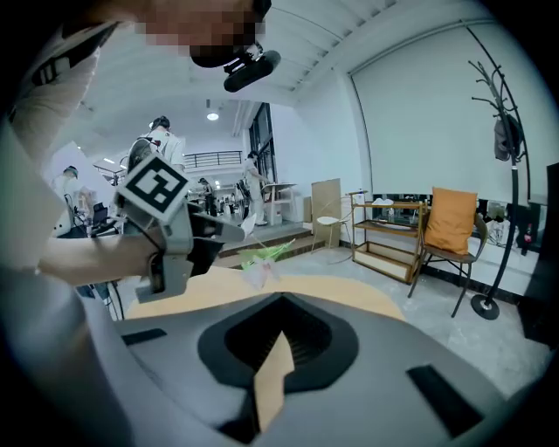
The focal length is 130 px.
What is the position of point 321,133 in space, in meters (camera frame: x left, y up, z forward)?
(-0.616, 1.472, 1.742)

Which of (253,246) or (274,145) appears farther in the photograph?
(274,145)

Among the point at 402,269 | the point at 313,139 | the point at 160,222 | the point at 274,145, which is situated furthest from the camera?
the point at 274,145

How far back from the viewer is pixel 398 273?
0.900m

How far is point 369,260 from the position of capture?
3.933 feet

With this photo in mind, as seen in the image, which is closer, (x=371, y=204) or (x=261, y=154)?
(x=371, y=204)

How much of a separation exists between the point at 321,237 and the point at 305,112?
7.422 feet

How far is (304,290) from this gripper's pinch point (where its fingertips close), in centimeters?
37.7

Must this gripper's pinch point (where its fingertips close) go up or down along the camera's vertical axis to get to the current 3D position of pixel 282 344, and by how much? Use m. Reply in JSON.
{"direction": "down", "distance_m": 0.216}

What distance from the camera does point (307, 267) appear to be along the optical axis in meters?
1.433

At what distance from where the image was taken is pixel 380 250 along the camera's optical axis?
1289 millimetres

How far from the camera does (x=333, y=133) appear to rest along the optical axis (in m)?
1.568

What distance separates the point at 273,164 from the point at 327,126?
2.698 m

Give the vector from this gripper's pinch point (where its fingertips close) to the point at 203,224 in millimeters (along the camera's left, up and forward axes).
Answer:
(94, 57, 51)

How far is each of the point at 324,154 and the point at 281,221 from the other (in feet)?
4.829

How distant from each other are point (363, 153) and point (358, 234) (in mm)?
1019

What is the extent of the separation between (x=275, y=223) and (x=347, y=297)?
7.248 feet

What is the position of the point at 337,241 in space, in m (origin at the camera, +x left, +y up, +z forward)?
(-0.821, -0.195, 1.864)

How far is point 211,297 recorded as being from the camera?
0.425 m

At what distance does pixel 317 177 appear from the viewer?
2.075 metres

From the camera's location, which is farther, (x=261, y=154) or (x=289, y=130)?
(x=261, y=154)

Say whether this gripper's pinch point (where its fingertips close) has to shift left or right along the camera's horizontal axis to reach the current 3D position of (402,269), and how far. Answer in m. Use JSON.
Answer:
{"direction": "right", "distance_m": 1.033}

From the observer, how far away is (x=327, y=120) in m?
1.578

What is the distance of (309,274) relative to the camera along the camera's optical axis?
129.9 centimetres

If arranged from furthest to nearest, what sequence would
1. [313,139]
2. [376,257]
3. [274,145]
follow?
[274,145] → [313,139] → [376,257]

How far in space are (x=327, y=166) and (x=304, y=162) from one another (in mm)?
625

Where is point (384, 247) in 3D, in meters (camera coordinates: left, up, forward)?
(-1.135, -0.213, 1.241)
